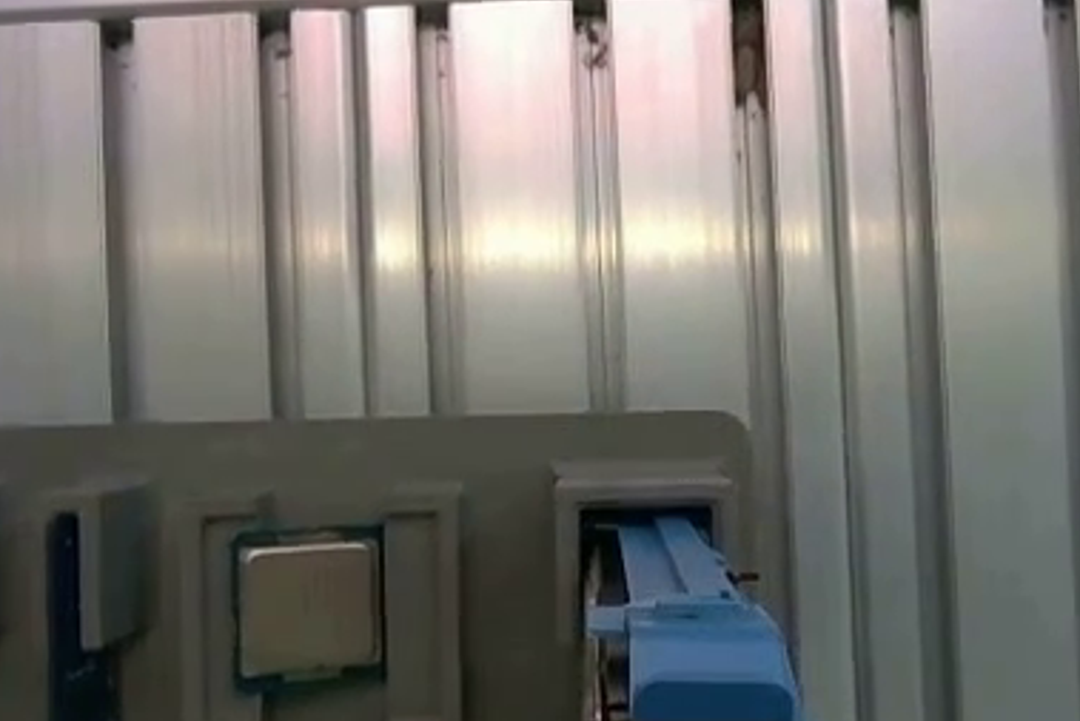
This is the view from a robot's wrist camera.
Input: need width of the small square silver chip at (x=312, y=608)
(Unit: meters) Reply in plain English.
Output: Somewhere near 0.03 meters.
Input: how far away is the small square silver chip at (x=312, y=608) from the camera in this shot
(Unit: meters) Reply in plain English.
Output: The depth is 0.26 meters.
